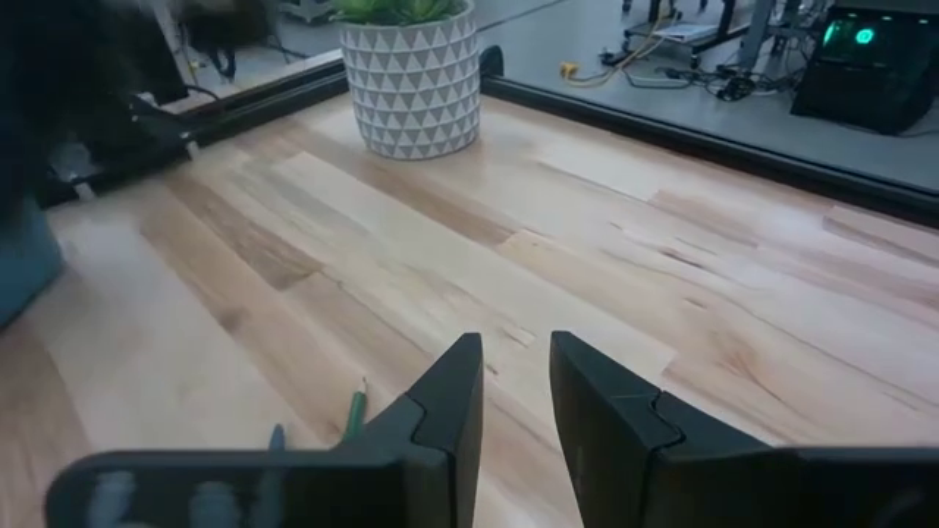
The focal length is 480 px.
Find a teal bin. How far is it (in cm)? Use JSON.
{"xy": [31, 255], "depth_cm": 34.5}
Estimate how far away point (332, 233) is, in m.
0.395
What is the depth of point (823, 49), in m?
2.259
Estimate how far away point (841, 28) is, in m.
2.191
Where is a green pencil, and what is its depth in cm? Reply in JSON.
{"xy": [360, 398], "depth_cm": 26.8}
